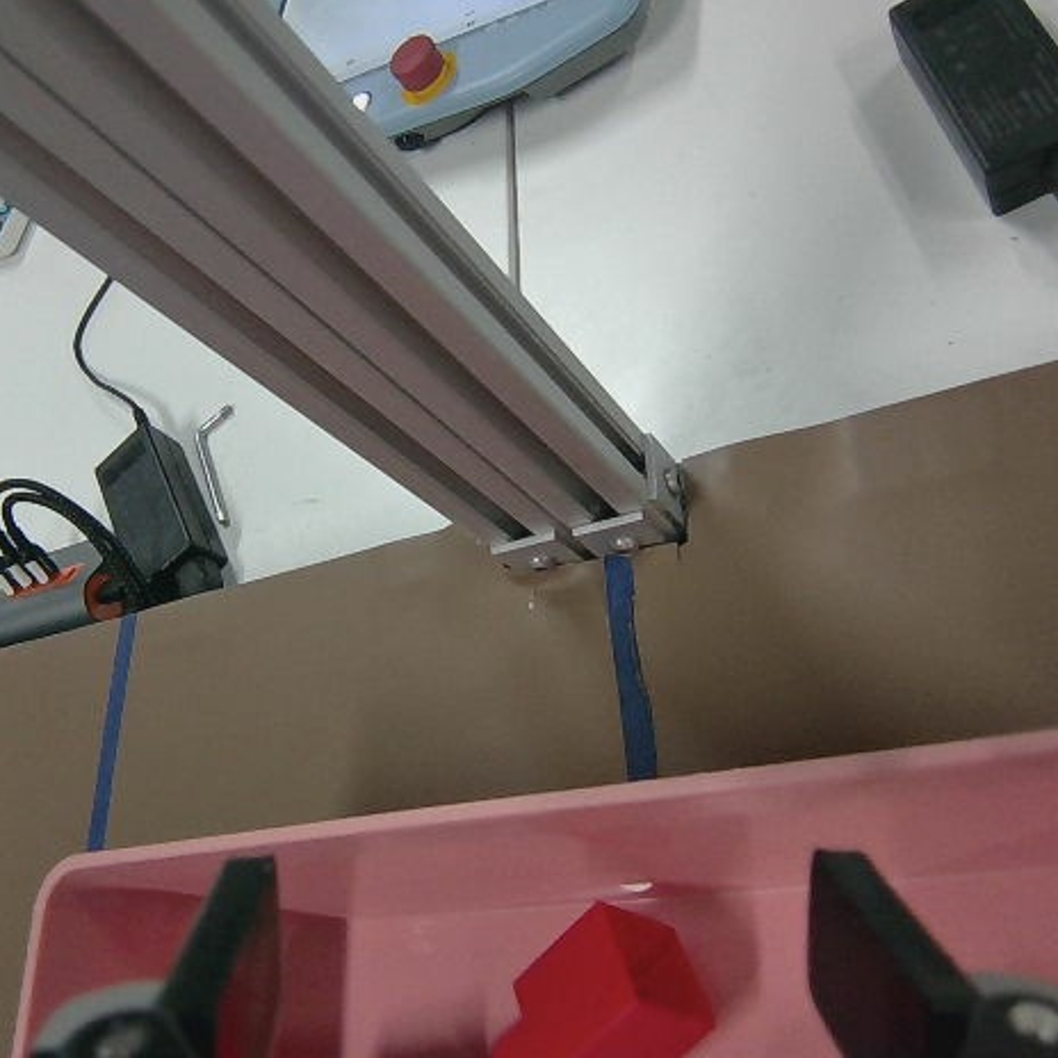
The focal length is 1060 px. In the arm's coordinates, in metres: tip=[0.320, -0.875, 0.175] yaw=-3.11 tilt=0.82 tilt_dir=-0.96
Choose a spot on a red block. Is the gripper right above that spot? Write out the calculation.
Red block: at (605, 993)
Where the gripper would land: (829, 998)
Gap right in the image: about -0.051 m
Gap up in the image: about 0.003 m
Image right, in the arm's axes = (cos(yaw), sin(yaw)) = (cos(-3.11), sin(-3.11)) = (-1.000, -0.032)
Image up, in the arm's axes = (-sin(yaw), cos(yaw)) = (0.032, -1.000)
Move = gap right * image right + gap up * image up = -0.051 * (-1.000, -0.032) + 0.003 * (0.032, -1.000) = (0.051, -0.001) m
New position = tip + move = (0.320, -0.875) + (0.051, -0.001) = (0.371, -0.876) m
Length of the move = sqrt(0.051^2 + (-0.001)^2) = 0.051 m
Lined up (within 0.02 m)? 0.051 >= 0.02, so no
